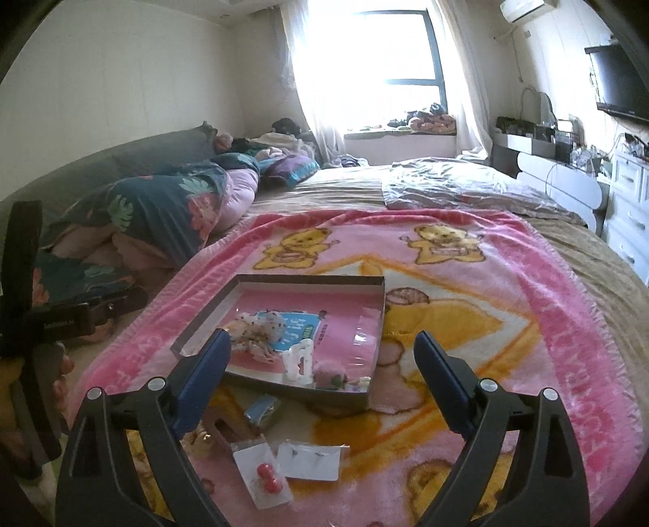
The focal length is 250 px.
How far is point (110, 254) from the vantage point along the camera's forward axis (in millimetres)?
562

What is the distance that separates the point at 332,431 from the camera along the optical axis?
0.762 feet

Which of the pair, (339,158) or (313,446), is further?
(339,158)

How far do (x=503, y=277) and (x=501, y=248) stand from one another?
128 millimetres

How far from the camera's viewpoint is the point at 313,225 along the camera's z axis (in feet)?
2.55

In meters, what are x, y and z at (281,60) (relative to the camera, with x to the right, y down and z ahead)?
(-0.468, -2.380, 2.124)

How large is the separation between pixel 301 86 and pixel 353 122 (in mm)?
790

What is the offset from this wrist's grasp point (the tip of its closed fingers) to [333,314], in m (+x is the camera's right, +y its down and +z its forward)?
(0.017, 0.043, 0.275)

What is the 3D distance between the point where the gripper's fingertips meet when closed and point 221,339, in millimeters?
53

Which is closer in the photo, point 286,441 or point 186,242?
point 286,441

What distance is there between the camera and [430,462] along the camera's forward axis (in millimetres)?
174

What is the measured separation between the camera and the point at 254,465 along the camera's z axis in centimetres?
18.1

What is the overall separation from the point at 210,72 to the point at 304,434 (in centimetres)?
306.3

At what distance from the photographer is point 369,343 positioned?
13.25 inches

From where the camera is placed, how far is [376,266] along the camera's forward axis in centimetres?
52.0

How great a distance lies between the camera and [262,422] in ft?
0.74

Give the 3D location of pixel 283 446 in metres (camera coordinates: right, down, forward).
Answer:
(-0.040, 0.187, 0.207)

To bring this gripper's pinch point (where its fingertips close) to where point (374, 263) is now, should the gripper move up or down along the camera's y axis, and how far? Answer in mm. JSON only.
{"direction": "up", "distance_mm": 43}

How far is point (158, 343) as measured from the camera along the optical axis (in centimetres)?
40.2

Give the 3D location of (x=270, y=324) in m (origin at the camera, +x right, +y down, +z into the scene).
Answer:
(-0.076, 0.087, 0.358)

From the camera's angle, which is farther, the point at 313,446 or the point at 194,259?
the point at 194,259

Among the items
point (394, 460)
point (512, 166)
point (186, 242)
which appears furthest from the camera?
point (512, 166)

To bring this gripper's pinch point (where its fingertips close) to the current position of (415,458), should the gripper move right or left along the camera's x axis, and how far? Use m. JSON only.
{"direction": "right", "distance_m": 0.093}

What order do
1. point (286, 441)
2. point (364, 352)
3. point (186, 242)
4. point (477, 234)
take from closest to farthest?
point (286, 441) < point (364, 352) < point (477, 234) < point (186, 242)

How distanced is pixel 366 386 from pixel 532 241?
567 mm

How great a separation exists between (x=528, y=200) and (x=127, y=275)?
4.420 ft

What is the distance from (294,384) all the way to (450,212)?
2.125 ft
